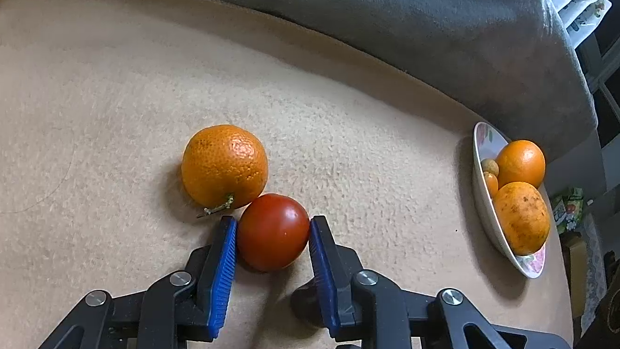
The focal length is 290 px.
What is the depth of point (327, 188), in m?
0.15
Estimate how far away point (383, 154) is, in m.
0.19
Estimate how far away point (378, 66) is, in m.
0.22
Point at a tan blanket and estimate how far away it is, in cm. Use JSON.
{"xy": [47, 102], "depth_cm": 10.9}
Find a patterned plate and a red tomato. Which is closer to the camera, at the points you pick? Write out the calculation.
Patterned plate: pixel (483, 210), depth: about 19.3 cm
Red tomato: pixel (273, 231), depth: about 10.8 cm
Compare the depths: 10.8 < 19.3
Closer to the camera: red tomato
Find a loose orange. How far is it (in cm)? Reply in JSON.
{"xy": [224, 165], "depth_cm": 10.5}
